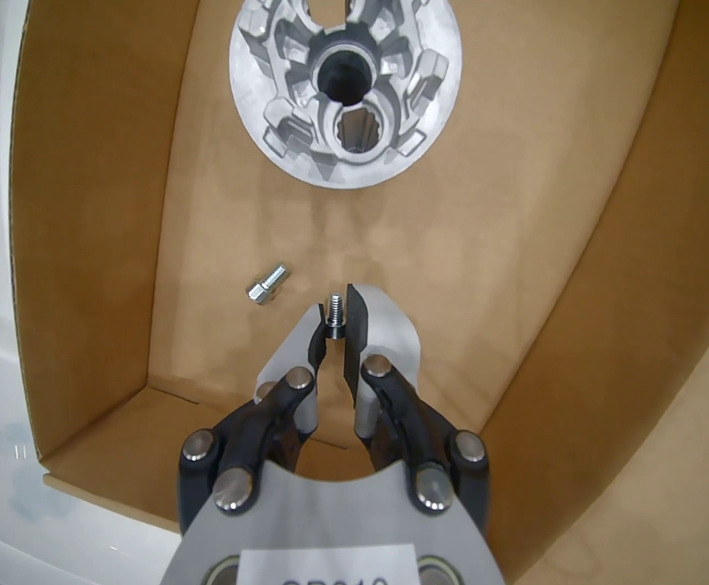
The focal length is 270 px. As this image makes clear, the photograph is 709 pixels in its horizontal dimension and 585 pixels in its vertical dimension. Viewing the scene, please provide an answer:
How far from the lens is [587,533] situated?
10.2cm

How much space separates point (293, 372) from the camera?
0.087 metres

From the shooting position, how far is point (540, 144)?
0.127 metres

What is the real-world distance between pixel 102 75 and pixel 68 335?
3.79 inches

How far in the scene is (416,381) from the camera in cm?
9.4

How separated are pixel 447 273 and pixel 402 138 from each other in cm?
8.8

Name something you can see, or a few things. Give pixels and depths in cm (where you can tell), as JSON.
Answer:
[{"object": "finned hub", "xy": [346, 87]}, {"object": "bolt", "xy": [334, 320], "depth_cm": 12.1}]

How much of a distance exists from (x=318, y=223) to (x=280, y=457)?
10.1 cm

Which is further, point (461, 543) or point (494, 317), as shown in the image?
point (494, 317)

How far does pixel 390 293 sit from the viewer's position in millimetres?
146

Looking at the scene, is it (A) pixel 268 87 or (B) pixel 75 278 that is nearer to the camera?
(A) pixel 268 87

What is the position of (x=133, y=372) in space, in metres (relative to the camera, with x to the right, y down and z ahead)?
(-0.123, 0.045, 0.143)

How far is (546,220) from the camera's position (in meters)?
0.137

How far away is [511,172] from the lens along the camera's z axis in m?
0.132

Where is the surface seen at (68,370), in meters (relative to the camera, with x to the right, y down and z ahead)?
(-0.118, 0.032, 0.102)

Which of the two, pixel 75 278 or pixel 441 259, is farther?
pixel 441 259

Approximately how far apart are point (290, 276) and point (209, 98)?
0.091 meters

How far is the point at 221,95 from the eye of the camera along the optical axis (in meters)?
0.116
